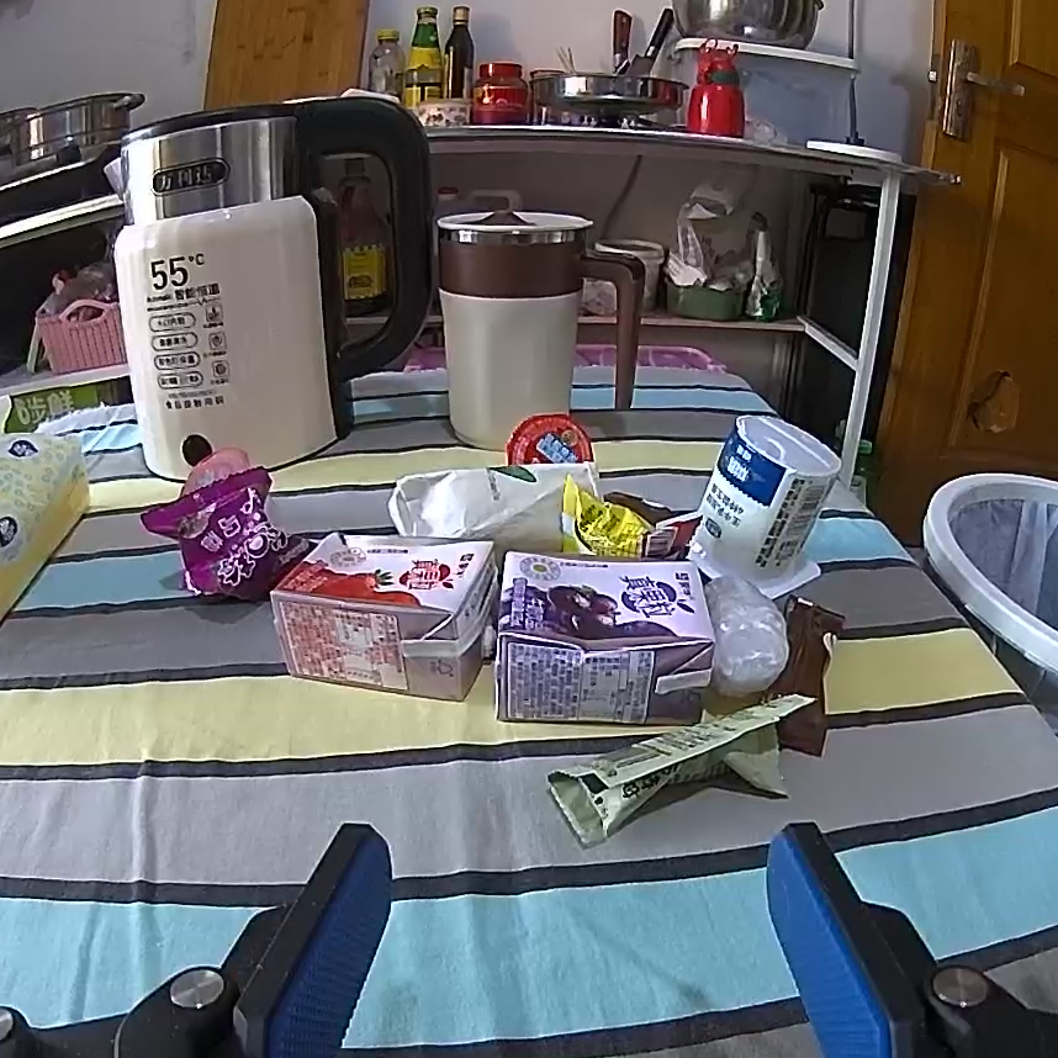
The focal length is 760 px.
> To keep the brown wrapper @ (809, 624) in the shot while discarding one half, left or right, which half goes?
Left
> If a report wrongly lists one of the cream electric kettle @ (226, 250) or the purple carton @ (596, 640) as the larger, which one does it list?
The purple carton
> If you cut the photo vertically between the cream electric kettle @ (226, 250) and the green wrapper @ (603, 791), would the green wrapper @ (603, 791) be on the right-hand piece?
Yes
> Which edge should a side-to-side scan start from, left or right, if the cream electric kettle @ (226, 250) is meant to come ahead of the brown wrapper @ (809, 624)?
Left
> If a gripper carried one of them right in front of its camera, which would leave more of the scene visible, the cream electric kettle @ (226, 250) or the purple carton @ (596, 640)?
The purple carton
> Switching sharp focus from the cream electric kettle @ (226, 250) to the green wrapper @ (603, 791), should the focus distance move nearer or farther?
Nearer
